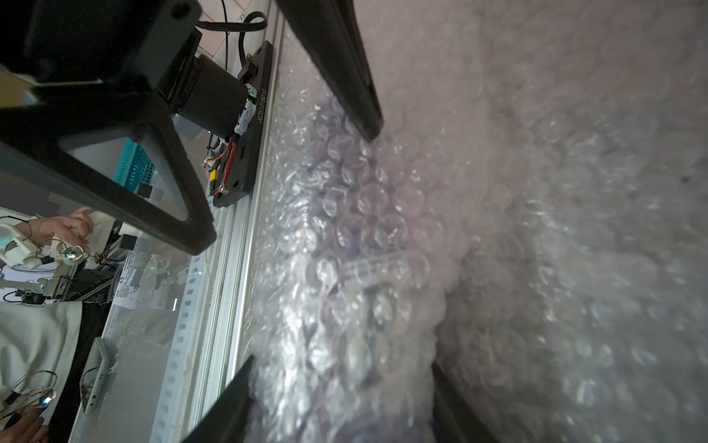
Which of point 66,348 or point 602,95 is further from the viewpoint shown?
point 66,348

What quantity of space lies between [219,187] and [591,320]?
0.885 feet

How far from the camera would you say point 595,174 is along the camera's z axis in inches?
2.95

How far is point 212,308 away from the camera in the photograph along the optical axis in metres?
0.23

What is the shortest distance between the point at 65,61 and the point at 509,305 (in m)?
0.16

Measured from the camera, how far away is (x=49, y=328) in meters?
0.69

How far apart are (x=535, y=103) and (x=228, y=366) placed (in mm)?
230

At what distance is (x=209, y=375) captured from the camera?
20.0 centimetres

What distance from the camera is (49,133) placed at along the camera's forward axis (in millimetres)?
73

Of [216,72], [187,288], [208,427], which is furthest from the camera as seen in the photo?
[187,288]

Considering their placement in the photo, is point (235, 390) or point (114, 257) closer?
point (235, 390)

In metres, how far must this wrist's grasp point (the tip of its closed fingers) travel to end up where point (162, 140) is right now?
0.11

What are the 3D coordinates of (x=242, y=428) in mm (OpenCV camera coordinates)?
(-27, 53, 67)

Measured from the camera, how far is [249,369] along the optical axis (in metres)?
0.08

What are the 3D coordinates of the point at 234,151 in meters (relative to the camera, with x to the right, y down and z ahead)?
(-0.111, -0.066, 0.262)

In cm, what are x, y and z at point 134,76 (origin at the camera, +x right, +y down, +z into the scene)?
(-8.0, -5.2, 9.6)

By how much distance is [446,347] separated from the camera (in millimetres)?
88

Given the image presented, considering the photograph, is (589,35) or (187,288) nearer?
(589,35)

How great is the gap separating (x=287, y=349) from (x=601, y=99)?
12.0cm

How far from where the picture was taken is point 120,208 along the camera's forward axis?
0.09 meters

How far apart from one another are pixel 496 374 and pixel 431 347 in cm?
2.7

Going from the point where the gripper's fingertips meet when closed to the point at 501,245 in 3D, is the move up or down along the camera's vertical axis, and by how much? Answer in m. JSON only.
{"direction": "up", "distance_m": 0.042}

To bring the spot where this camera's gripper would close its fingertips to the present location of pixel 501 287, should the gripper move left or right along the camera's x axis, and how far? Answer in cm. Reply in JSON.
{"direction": "right", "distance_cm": 5.3}

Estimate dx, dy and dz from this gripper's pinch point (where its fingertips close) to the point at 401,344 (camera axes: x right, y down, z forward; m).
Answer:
(0.016, -0.019, -0.030)

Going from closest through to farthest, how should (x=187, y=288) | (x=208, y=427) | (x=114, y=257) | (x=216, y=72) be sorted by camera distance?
(x=208, y=427) → (x=216, y=72) → (x=187, y=288) → (x=114, y=257)

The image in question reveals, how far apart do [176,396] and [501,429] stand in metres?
0.27

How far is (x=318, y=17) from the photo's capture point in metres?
0.06
